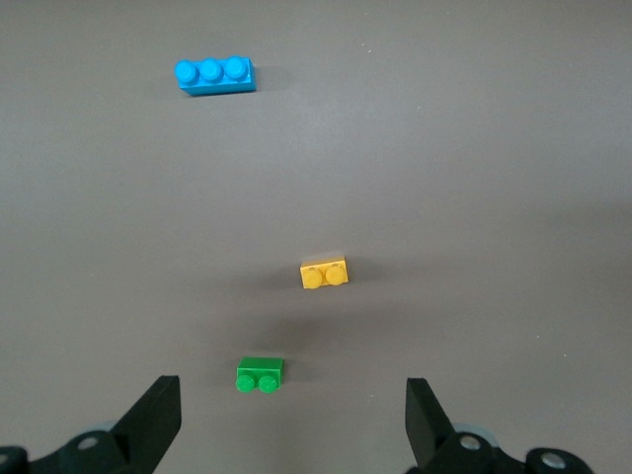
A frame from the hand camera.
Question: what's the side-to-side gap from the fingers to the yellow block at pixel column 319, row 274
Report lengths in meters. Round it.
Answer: Just about 0.01 meters to the right.

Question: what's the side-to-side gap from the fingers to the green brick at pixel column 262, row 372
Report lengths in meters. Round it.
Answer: Just about 0.07 meters to the left.

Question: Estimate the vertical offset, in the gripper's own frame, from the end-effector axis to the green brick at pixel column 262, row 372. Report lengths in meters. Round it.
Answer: It's 0.16 meters down in the gripper's frame.

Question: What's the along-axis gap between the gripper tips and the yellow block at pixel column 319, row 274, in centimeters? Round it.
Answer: Still 35 centimeters.

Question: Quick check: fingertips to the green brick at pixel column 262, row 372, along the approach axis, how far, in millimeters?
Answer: About 370 millimeters, forward only.

